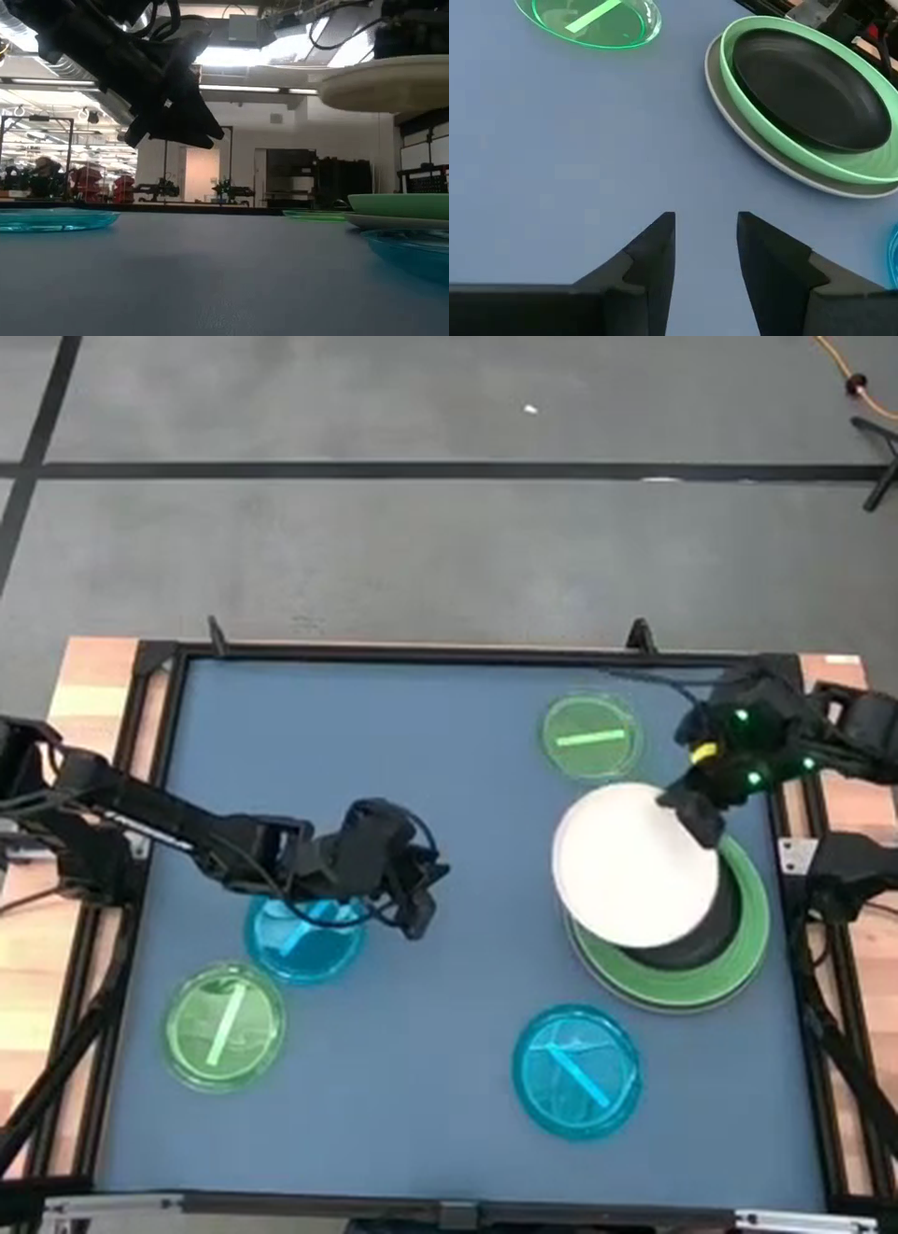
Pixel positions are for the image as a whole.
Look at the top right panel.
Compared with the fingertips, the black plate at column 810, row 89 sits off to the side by 15 cm to the right.
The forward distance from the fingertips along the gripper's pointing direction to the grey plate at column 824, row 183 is 16 cm.
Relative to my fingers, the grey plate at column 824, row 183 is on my right.
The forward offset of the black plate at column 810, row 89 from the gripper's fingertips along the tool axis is 28 cm.
